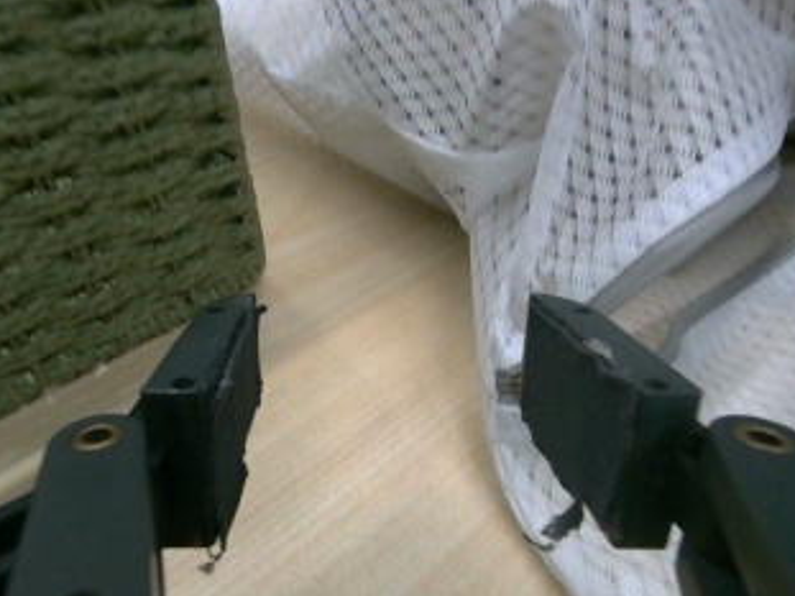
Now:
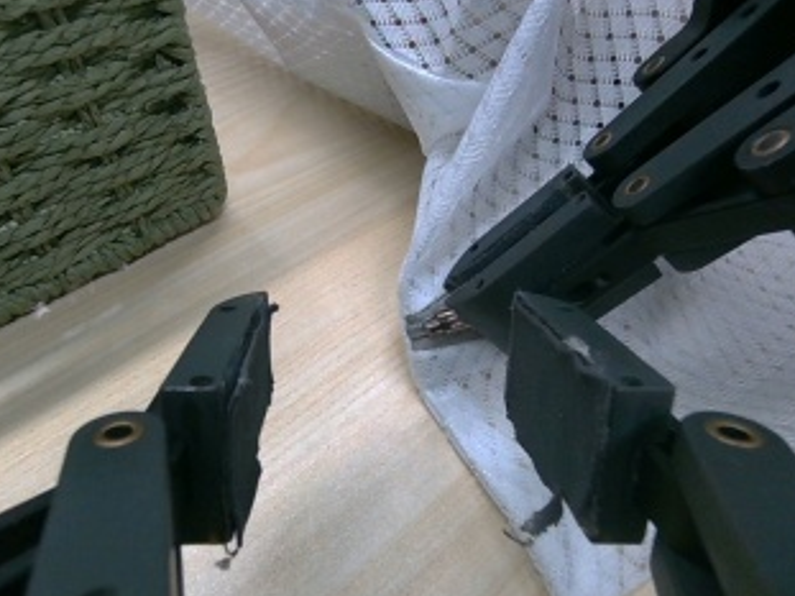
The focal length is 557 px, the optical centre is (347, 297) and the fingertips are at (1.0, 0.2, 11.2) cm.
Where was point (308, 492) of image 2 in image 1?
[343, 538]
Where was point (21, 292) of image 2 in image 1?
[86, 353]
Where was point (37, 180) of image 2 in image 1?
[109, 258]
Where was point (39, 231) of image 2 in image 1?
[107, 300]
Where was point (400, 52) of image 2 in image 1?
[431, 138]
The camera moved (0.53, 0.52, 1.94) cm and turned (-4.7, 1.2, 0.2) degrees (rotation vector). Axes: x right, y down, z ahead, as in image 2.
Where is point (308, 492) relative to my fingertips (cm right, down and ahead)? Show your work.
Same point in image 1: (343, 538)
Lens distortion: small
Without the rotation = (343, 538) rotated by (4.7, -1.2, -0.2) degrees = (332, 486)
Shift in x = 332 - 308 = 24 px
Pixels from centre = 332 - 347 = -15 px
Depth = (focal length * move right - pixels from centre * move ahead) / shift = (557 * 0.53 - (-15) * 1.94) / 24 = (295.21 - (-29.1)) / 24 = 324.31 / 24 = 13.5 cm
Right of the camera = (x - centre x) * depth / focal length = (308 - 347) * 13.5 / 557 = -0.9 cm
Down from the camera = (y - centre y) * depth / focal length = (492 - 297) * 13.5 / 557 = 4.7 cm
From the fingertips = (right, down, depth) - fingertips = (-0.9, 4.7, 13.5) - (1.0, 0.2, 11.2) = (-1.9, 4.5, 2.3) cm
Would the fingertips close on that exact spot? no
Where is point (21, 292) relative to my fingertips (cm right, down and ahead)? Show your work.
Same point in image 1: (86, 353)
Lens distortion: small
Without the rotation = (86, 353) rotated by (4.7, -1.2, -0.2) degrees = (73, 308)
Shift in x = 73 - 21 = 52 px
Pixels from centre = 73 - 347 = -274 px
Depth = (focal length * move right - pixels from centre * move ahead) / shift = (557 * 0.53 - (-274) * 1.94) / 52 = (295.21 - (-531.56)) / 52 = 826.77 / 52 = 15.9 cm
Right of the camera = (x - centre x) * depth / focal length = (21 - 347) * 15.9 / 557 = -9.3 cm
Down from the camera = (y - centre y) * depth / focal length = (292 - 297) * 15.9 / 557 = -0.1 cm
From the fingertips = (right, down, depth) - fingertips = (-9.3, -0.1, 15.9) - (1.0, 0.2, 11.2) = (-10.3, -0.3, 4.7) cm
Would the fingertips close on that exact spot? no
